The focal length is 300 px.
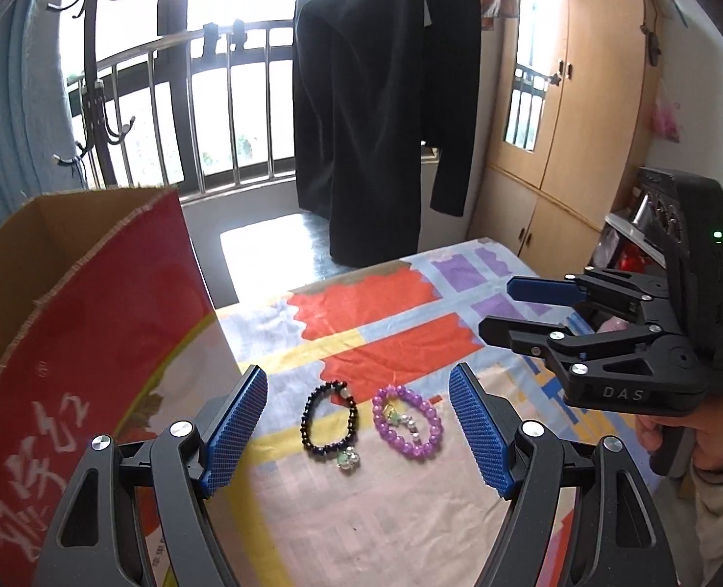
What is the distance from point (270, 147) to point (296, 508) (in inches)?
40.91

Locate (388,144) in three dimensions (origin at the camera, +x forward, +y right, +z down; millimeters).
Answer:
(583, 58, -314)

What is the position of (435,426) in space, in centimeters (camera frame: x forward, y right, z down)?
(25.6, 6.9, 12.3)

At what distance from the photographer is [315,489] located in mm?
210

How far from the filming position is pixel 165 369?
14.1cm

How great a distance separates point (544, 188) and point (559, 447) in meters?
1.364

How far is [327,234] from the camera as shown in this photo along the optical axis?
89.5 centimetres

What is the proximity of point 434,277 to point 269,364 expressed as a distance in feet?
0.810

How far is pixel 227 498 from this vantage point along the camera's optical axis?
193mm

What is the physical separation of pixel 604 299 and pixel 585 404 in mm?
90

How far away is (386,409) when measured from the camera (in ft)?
0.889

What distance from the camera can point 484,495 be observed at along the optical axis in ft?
0.680

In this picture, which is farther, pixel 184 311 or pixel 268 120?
pixel 268 120

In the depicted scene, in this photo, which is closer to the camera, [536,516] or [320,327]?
[536,516]

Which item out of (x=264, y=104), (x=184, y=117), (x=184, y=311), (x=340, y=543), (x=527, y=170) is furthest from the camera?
(x=527, y=170)

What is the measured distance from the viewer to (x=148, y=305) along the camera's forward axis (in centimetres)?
12.2

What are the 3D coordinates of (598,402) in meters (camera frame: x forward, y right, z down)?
(0.096, 0.105, 0.047)

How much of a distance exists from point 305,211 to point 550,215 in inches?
40.48

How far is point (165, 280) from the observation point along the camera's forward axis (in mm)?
133

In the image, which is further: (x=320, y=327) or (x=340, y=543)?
(x=320, y=327)

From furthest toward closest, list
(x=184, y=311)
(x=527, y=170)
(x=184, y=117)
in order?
1. (x=527, y=170)
2. (x=184, y=117)
3. (x=184, y=311)

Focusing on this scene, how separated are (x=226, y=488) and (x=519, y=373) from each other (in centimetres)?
32.3

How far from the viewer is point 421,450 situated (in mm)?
235
